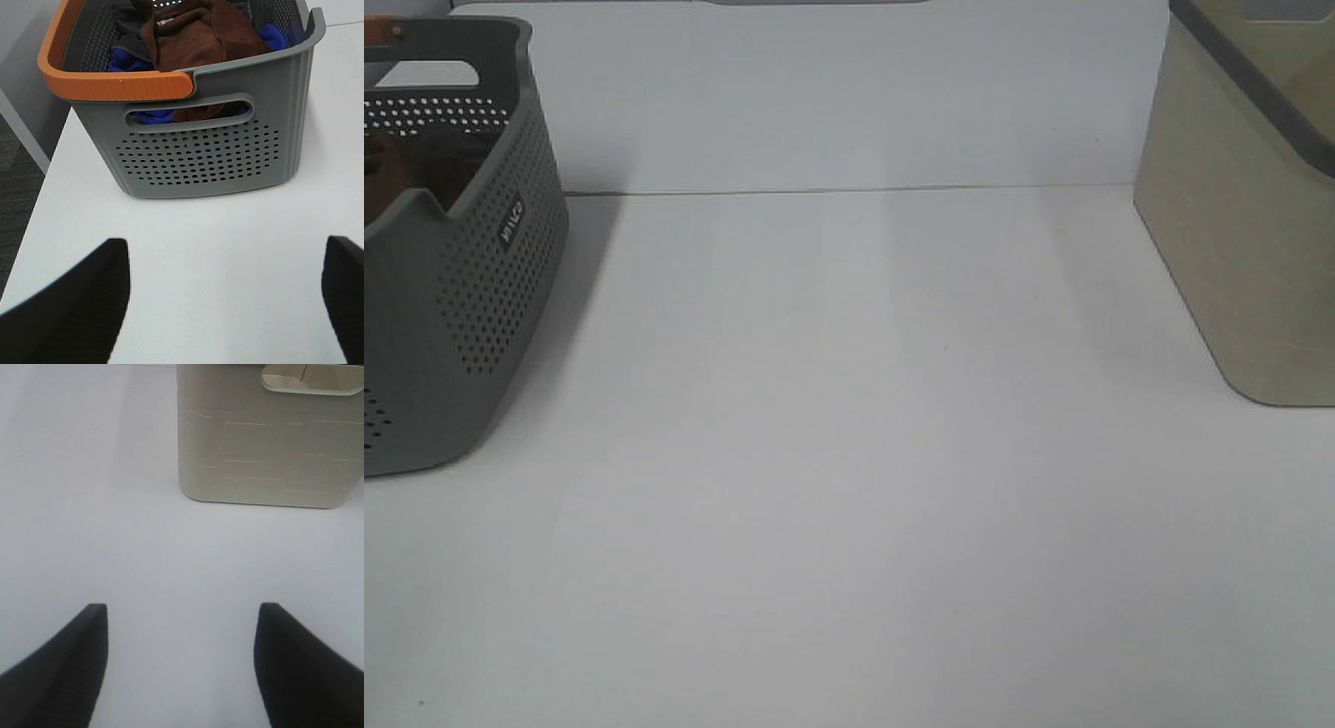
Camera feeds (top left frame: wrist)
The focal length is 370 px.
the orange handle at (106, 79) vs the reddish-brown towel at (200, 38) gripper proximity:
The orange handle
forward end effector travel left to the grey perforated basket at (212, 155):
27 cm
